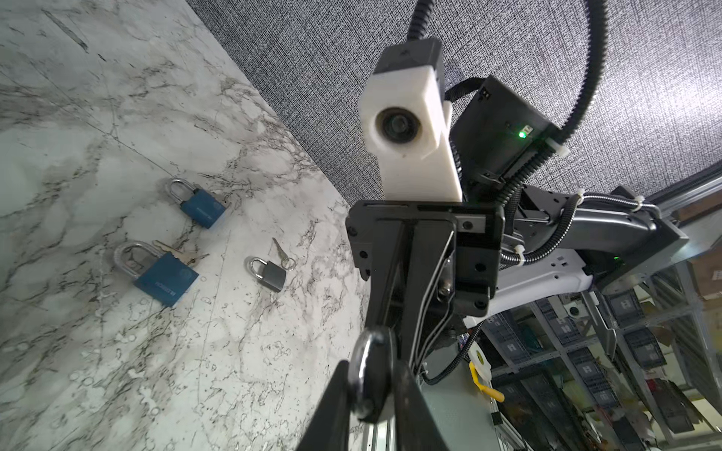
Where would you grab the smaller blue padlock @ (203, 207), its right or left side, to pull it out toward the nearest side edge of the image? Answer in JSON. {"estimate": "left"}
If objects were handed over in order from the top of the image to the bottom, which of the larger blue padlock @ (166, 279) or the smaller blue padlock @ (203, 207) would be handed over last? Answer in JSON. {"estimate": "the larger blue padlock"}
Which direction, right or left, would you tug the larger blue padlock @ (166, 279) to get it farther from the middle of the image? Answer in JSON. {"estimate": "left"}
